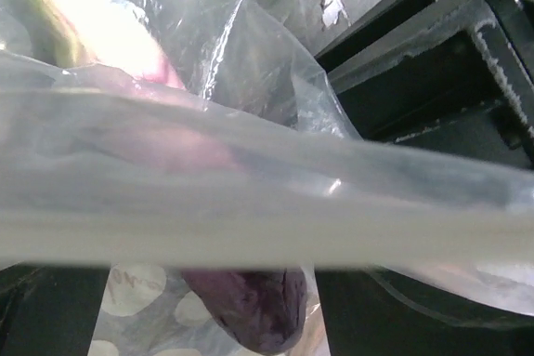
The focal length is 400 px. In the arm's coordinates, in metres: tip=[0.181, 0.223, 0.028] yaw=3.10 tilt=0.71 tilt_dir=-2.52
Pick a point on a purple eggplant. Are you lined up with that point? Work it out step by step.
Purple eggplant: pixel (253, 299)
Going straight down, the gripper lands at: (208, 234)
Error right in the picture ≈ -0.002 m
Error up in the picture ≈ -0.008 m
Picture right, in the arm's axes = (cos(yaw), sin(yaw)) = (cos(3.10), sin(3.10)) = (-0.999, 0.042)
Picture up, in the arm's axes = (-sin(yaw), cos(yaw)) = (-0.042, -0.999)
Move = error right × picture right + error up × picture up = -0.002 × (-0.999, 0.042) + (-0.008) × (-0.042, -0.999) = (0.002, 0.008) m
Target = tip + move = (0.181, 0.223) + (0.002, 0.008) = (0.183, 0.231) m
Length of the move = √(0.002² + 0.008²) = 0.008 m
Lined up (within 0.02 m)? 0.008 < 0.02, so yes
